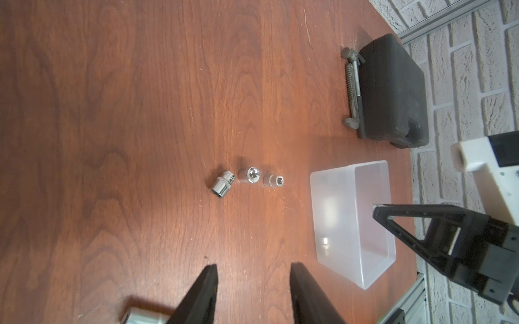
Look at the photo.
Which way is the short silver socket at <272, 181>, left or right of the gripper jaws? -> right
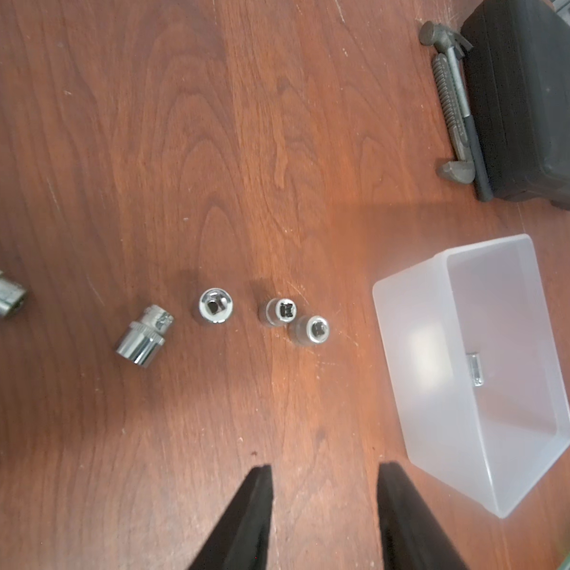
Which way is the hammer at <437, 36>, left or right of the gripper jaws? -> right
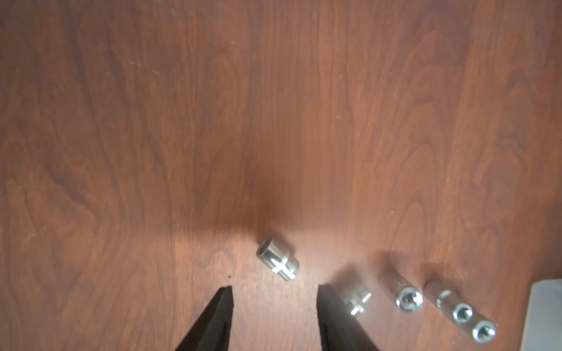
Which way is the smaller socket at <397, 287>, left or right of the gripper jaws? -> right
